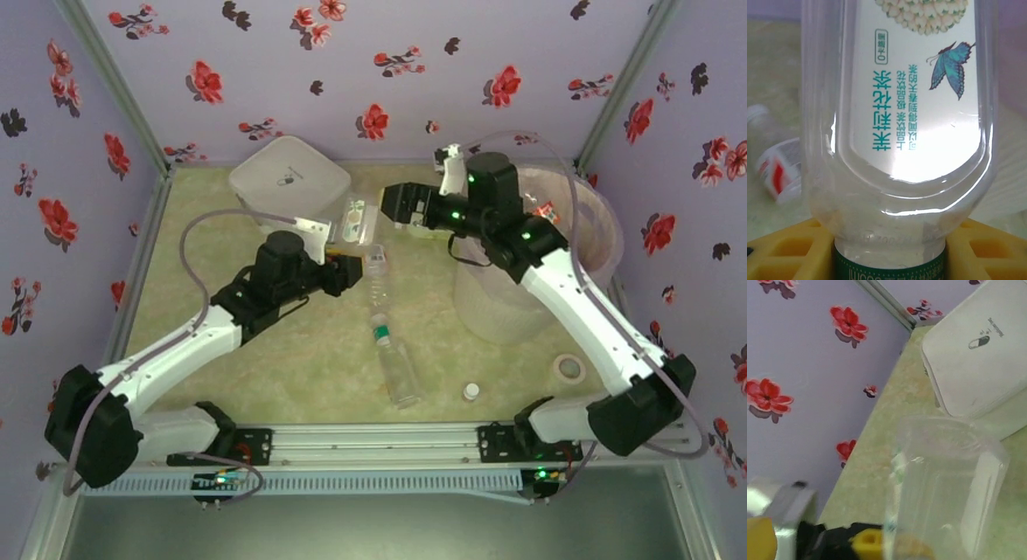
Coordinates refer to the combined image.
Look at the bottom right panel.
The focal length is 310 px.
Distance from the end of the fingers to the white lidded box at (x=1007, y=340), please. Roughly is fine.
about 42 centimetres

